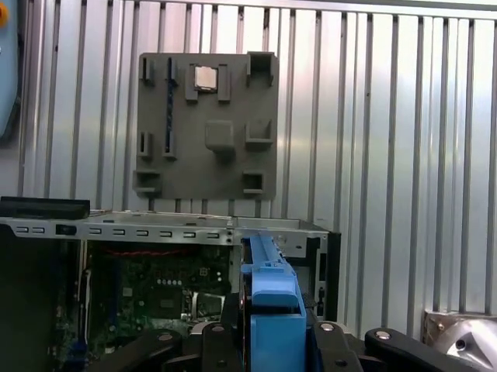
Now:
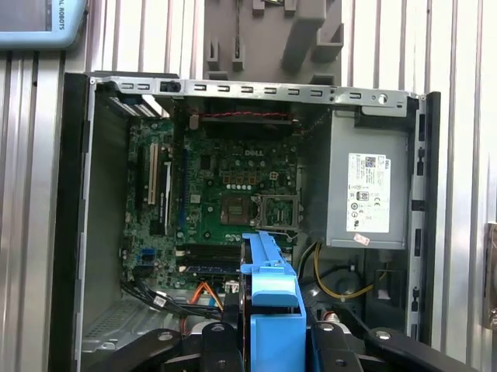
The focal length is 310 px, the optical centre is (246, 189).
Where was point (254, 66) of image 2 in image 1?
[186, 156]
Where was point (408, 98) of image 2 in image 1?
[308, 239]
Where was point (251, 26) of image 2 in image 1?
[184, 115]
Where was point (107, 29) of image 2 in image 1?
[41, 117]
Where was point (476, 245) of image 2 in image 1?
[413, 333]
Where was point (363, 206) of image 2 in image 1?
hidden
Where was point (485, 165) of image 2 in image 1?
[423, 253]
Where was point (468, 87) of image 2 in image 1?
[406, 174]
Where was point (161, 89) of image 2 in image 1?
[57, 232]
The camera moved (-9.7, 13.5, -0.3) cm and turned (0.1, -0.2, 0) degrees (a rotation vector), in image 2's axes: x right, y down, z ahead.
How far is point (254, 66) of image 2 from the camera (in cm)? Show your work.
Same point in image 1: (186, 156)
Lens distortion: small
Without the rotation = (186, 156) rotated by (-0.1, 0.2, 0) degrees = (187, 157)
Shift in y = 157 - 66 = 91 px
Pixels from centre = 157 - 189 = -32 px
Depth = (focal length × move down - pixels from centre × move ahead) / shift = (310 × 13.5 - (-32) × (-0.3)) / 91 = (4185 - 9.6) / 91 = 4175.4 / 91 = 45.9 cm
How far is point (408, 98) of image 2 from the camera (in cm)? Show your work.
Same point in image 1: (308, 239)
Lens distortion: small
Without the rotation = (308, 239) rotated by (-0.1, 0.2, 0) degrees = (309, 240)
Shift in y = 240 - 98 = 142 px
Pixels from centre = 240 - 189 = 51 px
Depth = (focal length × move down - pixels from centre × move ahead) / shift = (310 × 13.5 - 51 × (-0.3)) / 142 = (4185 - (-15.3)) / 142 = 4200.3 / 142 = 29.6 cm
